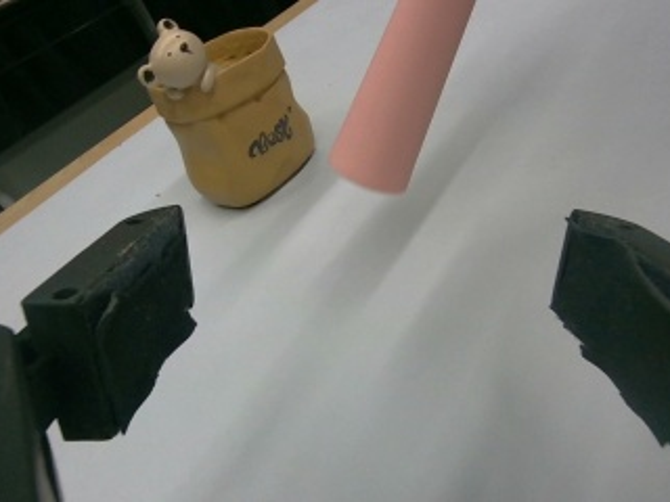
A list of the two items meant to run from right to left was accidentally written left to right. Which item heads that mistaken list, the handle or the tan bear cup?
1) the handle
2) the tan bear cup
2) the tan bear cup
Always grabbing the leftmost remaining item in view, which of the tan bear cup or the handle gets picked second?
1) the handle
2) the tan bear cup
1) the handle
Moving the tan bear cup and the handle only sideways so that one eclipses the other as seen from the camera, which gets eclipsed, the handle or the tan bear cup?
1) the tan bear cup
2) the handle
1) the tan bear cup
Assuming they are the same real size, which would fill more of this camera's frame, the tan bear cup or the handle?
1) the handle
2) the tan bear cup
1) the handle
